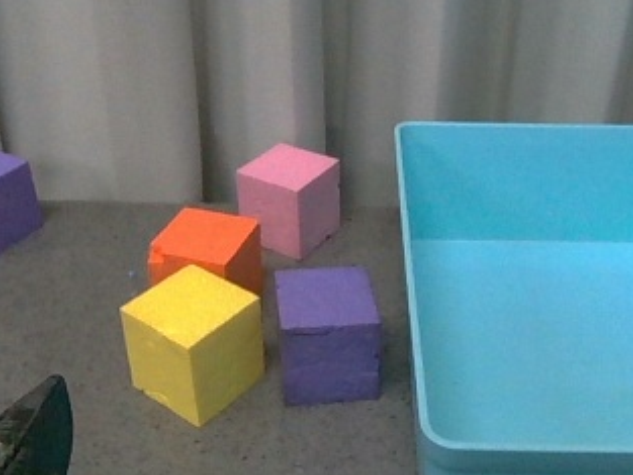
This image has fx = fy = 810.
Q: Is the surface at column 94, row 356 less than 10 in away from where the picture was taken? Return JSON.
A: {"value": false}
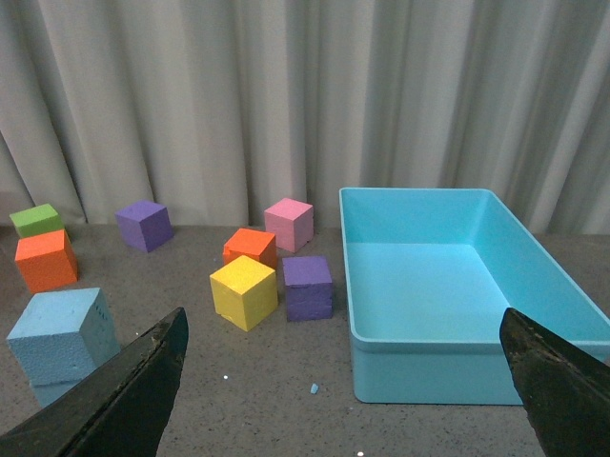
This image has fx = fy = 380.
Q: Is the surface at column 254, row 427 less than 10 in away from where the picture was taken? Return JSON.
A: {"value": false}
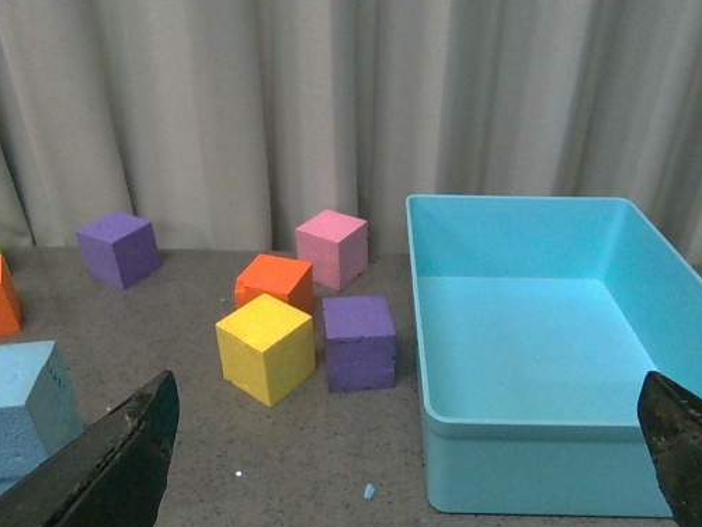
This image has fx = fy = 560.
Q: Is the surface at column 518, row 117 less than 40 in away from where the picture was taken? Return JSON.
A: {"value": true}
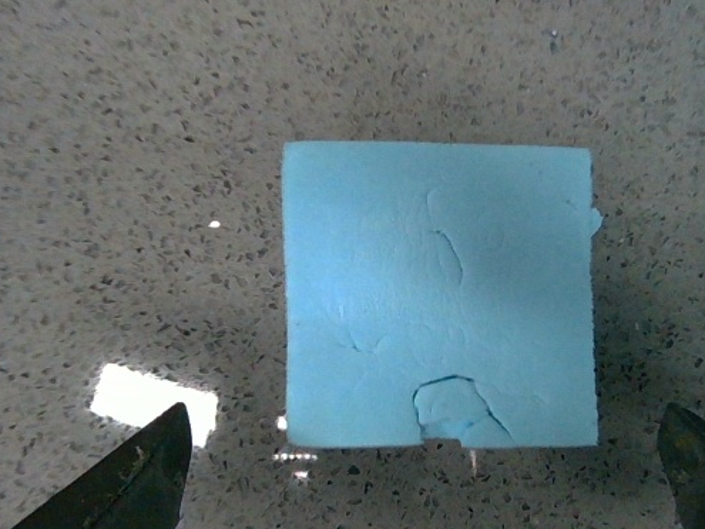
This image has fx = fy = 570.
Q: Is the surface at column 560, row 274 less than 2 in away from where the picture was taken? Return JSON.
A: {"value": false}
